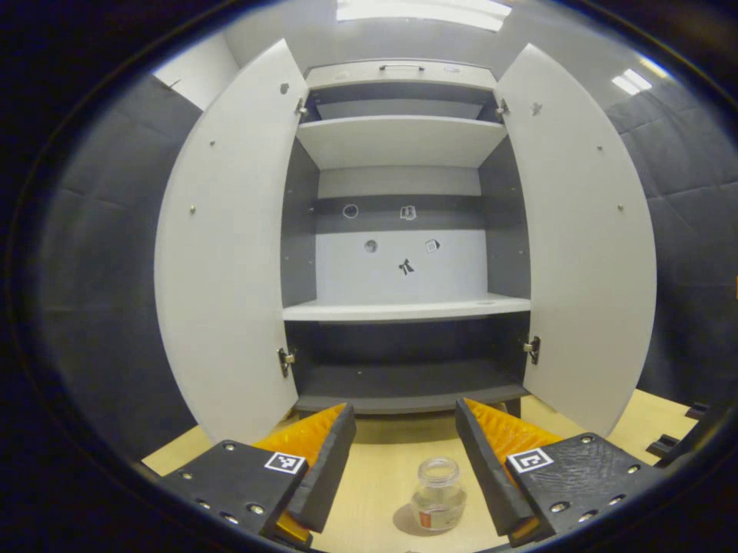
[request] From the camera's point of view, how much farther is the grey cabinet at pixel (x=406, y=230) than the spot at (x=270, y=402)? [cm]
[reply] ~35.0 centimeters
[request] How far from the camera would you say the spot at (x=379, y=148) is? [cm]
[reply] ~57.2 centimeters
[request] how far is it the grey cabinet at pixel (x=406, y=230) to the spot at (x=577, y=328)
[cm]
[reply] ~52.5 centimeters
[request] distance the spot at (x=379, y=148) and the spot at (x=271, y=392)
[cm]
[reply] ~66.6 centimeters
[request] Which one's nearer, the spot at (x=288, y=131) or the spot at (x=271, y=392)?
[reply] the spot at (x=271, y=392)
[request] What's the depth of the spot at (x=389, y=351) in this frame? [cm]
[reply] ~64.2 centimeters
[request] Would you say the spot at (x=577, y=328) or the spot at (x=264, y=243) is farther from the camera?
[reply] the spot at (x=264, y=243)
